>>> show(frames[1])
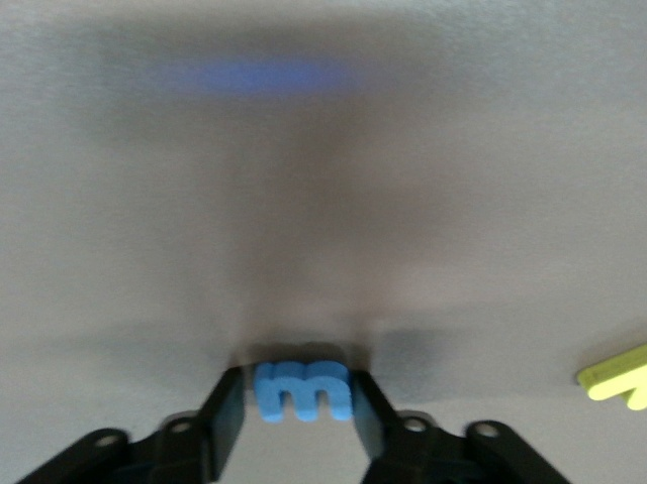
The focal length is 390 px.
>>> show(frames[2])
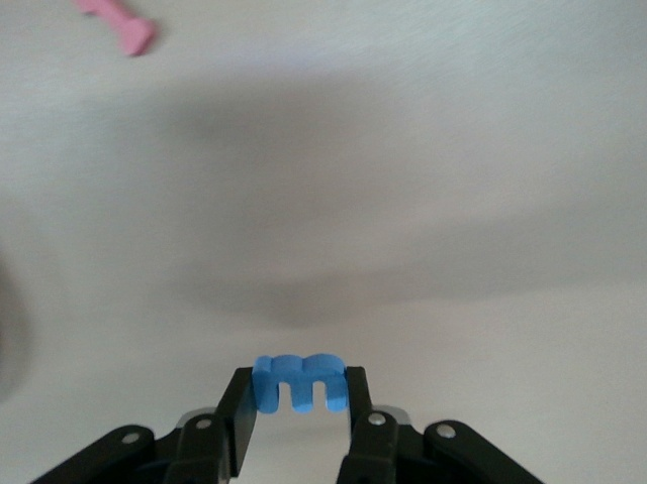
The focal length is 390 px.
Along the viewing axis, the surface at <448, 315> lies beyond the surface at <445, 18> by 59 millimetres.
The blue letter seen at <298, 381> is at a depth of 147 millimetres.
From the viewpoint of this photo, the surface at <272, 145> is 193 millimetres away.
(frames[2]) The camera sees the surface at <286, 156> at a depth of 195 millimetres.
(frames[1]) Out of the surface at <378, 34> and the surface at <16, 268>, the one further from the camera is the surface at <16, 268>.
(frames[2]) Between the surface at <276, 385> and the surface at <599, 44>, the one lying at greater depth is the surface at <599, 44>.
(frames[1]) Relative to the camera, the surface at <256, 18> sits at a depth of 94 millimetres.
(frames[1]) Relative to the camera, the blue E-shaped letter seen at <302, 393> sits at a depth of 136 millimetres.
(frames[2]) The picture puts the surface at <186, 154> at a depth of 197 millimetres.
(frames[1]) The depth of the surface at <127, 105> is 104 millimetres.
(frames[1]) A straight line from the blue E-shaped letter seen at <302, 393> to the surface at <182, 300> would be 52 millimetres long.
